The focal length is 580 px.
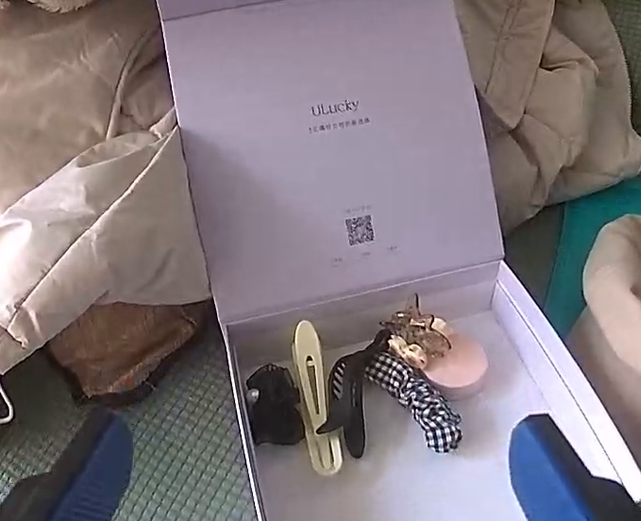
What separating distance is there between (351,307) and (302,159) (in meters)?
0.116

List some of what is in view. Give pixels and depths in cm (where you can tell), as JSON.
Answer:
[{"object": "gold clip", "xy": [416, 333], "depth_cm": 41.5}, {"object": "pink round case", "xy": [463, 371], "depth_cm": 41.2}, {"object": "pale yellow clip", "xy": [314, 397], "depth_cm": 40.9}, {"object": "checked hair tie", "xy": [421, 397]}]

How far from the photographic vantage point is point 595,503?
82 millimetres

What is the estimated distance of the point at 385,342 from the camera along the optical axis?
446mm

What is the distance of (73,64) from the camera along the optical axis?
36.7 centimetres

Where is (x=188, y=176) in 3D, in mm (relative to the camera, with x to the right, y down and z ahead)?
(-94, -59, 403)

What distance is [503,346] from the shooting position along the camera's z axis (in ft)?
1.479

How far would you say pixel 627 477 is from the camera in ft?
1.006

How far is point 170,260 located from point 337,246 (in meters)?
0.122

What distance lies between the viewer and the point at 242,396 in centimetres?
39.1

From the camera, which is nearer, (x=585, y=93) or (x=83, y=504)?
(x=83, y=504)

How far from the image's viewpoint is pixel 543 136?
51.8cm

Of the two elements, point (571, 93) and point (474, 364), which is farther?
point (571, 93)

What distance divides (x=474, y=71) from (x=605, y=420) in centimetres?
33.3

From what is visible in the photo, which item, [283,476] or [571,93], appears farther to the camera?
[571,93]

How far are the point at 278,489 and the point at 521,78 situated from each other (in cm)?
43.7

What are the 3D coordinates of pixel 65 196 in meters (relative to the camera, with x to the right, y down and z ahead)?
(-0.162, -0.040, 0.343)

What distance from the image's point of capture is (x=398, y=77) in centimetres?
42.1
